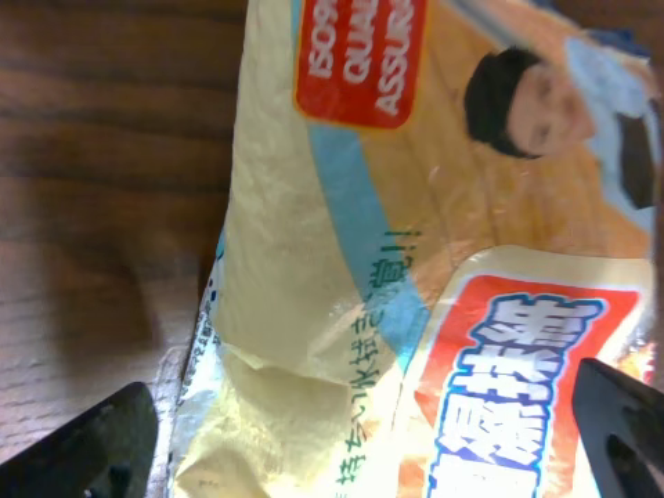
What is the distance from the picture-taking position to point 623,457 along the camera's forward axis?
0.081 m

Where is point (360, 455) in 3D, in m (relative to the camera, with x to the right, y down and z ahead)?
(0.006, 0.044, 0.094)

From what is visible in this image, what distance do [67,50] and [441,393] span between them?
4.53 inches

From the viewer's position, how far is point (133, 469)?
9.2cm

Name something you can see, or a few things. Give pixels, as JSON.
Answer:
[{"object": "yellow snack packet", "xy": [462, 277]}]

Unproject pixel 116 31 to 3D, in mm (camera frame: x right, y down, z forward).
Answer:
(-50, -50, 104)

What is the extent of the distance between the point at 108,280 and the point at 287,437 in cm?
5.9

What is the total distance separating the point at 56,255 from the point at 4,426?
4.4cm

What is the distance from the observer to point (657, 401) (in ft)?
0.239

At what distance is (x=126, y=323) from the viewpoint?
0.115 m

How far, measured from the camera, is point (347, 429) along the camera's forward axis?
92mm

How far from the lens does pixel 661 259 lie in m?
0.154

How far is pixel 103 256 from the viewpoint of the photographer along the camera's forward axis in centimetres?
11.1

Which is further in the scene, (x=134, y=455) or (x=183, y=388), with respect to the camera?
(x=183, y=388)

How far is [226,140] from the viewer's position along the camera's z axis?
11.4 centimetres

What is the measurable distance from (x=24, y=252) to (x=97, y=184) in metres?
0.023
